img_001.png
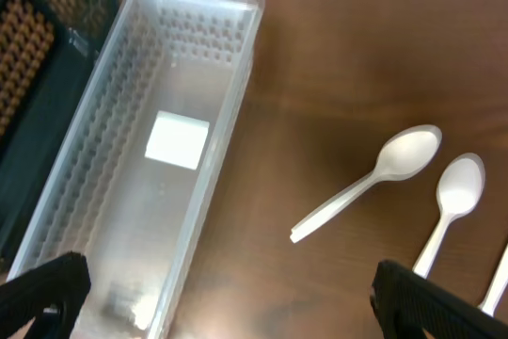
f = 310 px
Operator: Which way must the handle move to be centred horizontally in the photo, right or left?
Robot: left
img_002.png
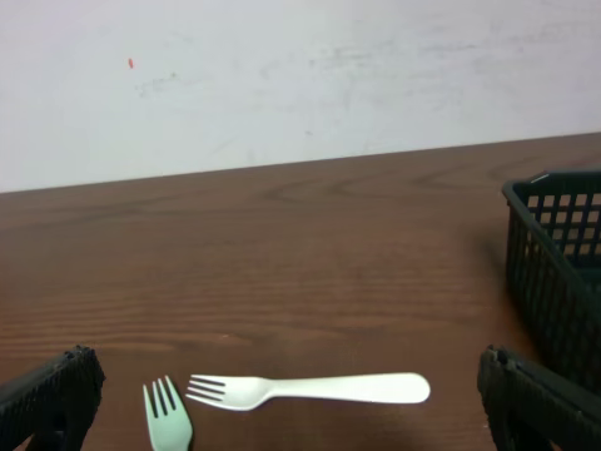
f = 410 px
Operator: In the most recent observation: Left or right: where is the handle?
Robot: right
